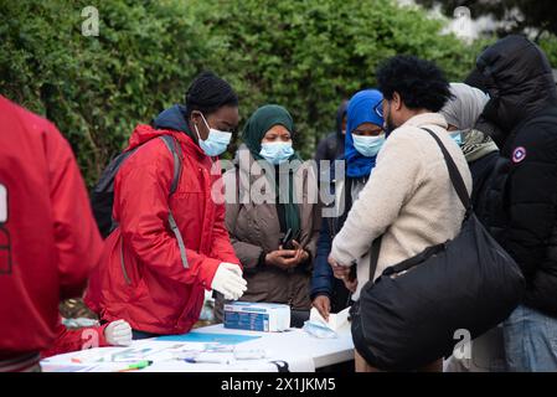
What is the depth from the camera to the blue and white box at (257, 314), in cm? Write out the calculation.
Opposite edges: (223, 315), (291, 318)
Actual span across the view ≈ 32.9 cm
Span in the image = √((291 - 223)² + (318 - 315)²) = 68 px
Focal length ≈ 870 px
Distance = focal length · actual span / span in the image = 870 · 32.9 / 68 = 420.9 cm
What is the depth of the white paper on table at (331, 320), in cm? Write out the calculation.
Opposite edges: (309, 319), (348, 319)
Actual span across the view ≈ 18.7 cm
Span in the image = 348 - 309 = 39 px
Distance = focal length · actual span / span in the image = 870 · 18.7 / 39 = 417.2 cm
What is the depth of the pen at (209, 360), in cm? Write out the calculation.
Opposite edges: (183, 359), (230, 360)
Actual span across the view ≈ 18.6 cm
Span in the image = √((230 - 183)² + (360 - 359)²) = 47 px
Distance = focal length · actual span / span in the image = 870 · 18.6 / 47 = 344.3 cm
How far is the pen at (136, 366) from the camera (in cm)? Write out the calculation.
Opposite edges: (119, 371), (152, 361)
Actual span across the view ≈ 13.1 cm
Span in the image = √((152 - 119)² + (371 - 361)²) = 34 px
Distance = focal length · actual span / span in the image = 870 · 13.1 / 34 = 335.2 cm
